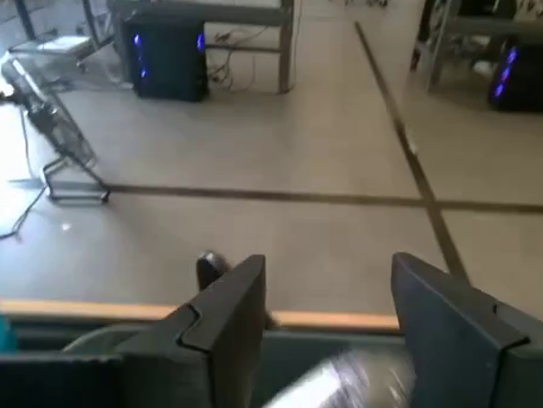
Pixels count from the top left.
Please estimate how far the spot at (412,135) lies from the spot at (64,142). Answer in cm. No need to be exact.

189 centimeters

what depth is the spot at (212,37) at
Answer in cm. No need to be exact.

280 centimeters

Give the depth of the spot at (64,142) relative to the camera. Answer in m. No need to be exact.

1.69 meters

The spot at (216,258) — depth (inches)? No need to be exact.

12 inches

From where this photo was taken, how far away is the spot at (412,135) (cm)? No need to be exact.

235 centimeters

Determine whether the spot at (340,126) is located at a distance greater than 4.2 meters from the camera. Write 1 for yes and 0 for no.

0

